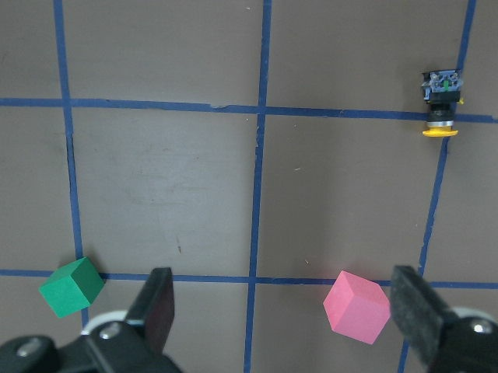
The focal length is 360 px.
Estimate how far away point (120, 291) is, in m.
0.515
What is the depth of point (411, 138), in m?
0.464
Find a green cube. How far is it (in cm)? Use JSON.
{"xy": [73, 287], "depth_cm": 45.4}
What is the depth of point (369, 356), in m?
0.556
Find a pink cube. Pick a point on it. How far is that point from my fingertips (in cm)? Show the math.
Where the fingertips would meet: at (281, 273), depth: about 15.9 cm
Pink cube: at (356, 303), depth: about 45.4 cm
Ahead = object depth - fingertip depth = 45.4 - 15.9 = 29.5 cm
Right of the fingertips: about 11.5 cm
Down from the fingertips: about 10.9 cm
Total distance = sqrt(ahead^2 + right^2 + down^2) = sqrt(29.5^2 + 11.5^2 + 10.9^2) = 33.5 cm
